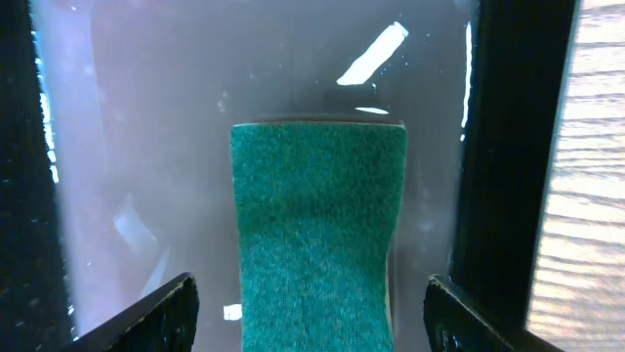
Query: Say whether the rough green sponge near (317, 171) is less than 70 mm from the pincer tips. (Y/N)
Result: Y.
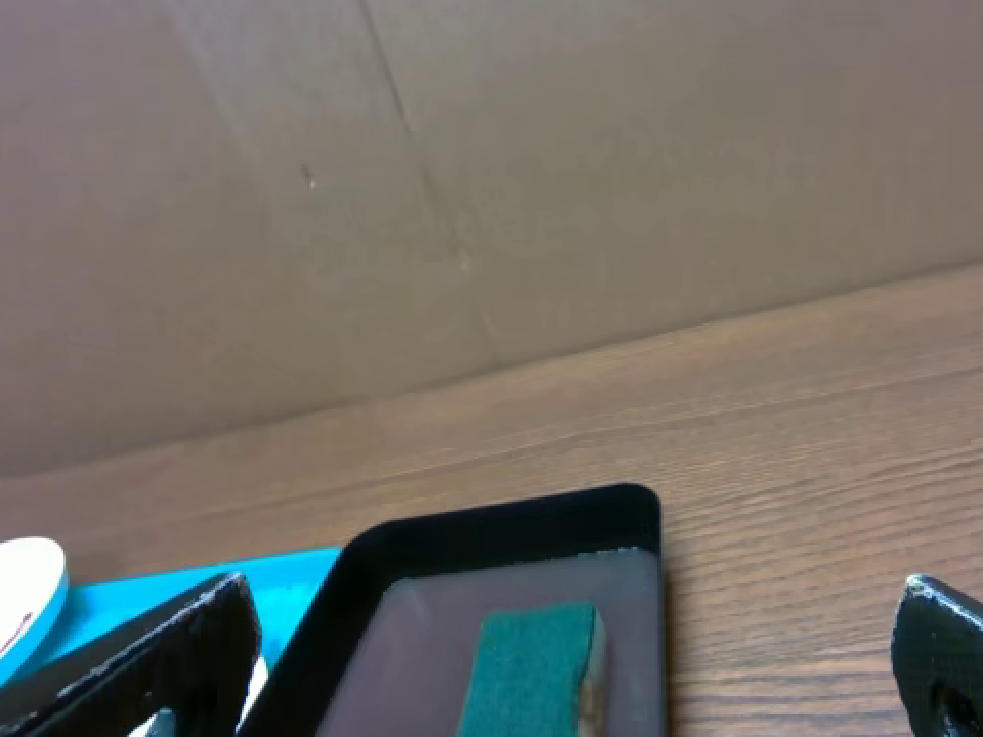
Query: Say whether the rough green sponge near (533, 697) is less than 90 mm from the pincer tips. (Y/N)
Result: N.
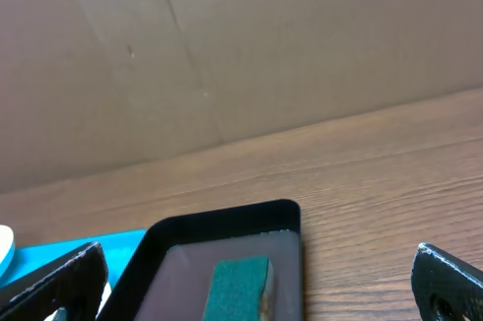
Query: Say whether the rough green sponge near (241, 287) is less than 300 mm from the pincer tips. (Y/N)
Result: Y.
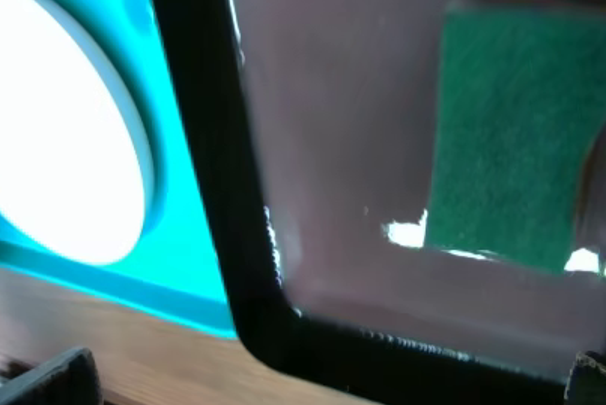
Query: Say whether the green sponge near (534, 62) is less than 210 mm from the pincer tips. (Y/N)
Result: Y.
